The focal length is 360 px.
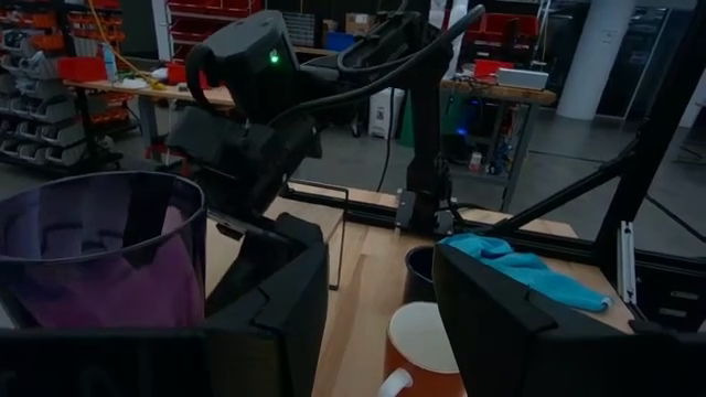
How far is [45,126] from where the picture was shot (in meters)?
2.703

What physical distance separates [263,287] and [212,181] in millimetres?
220

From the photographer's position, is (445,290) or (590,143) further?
(590,143)

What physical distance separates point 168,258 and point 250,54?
16.8 cm

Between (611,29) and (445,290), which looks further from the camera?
(611,29)

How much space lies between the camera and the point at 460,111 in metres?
3.586

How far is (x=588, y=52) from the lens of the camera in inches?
198.41

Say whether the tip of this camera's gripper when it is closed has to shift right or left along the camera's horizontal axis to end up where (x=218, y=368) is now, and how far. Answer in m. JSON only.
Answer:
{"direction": "left", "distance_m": 0.024}

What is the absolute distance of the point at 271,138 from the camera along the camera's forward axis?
263 mm

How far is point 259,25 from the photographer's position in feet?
0.930

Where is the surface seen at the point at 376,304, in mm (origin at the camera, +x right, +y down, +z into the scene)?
(34, 165, 573)

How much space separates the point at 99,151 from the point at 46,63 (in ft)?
2.643

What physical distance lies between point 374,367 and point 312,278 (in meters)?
0.435

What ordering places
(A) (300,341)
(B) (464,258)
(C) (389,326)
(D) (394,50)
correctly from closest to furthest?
(A) (300,341), (B) (464,258), (C) (389,326), (D) (394,50)

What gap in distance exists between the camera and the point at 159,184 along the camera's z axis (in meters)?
0.208

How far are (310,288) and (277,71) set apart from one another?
0.807 feet

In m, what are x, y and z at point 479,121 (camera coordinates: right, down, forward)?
(1.264, -0.817, 3.635)

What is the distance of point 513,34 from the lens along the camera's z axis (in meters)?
3.964

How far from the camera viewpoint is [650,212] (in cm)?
333.2

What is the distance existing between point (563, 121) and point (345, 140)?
3.588 metres

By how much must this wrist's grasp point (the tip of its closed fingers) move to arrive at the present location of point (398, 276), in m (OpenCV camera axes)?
(0.069, 0.116, 0.541)

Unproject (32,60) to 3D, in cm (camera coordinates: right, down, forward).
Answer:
(-226.3, -99.5, 248.1)

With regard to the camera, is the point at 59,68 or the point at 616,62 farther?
the point at 616,62

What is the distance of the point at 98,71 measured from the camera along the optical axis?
2.482 meters

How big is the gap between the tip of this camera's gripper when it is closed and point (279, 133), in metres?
0.192

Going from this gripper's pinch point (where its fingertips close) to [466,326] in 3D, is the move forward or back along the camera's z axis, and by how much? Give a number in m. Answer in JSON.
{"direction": "back", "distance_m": 0.026}

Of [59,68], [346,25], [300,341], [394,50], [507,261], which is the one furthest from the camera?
[346,25]
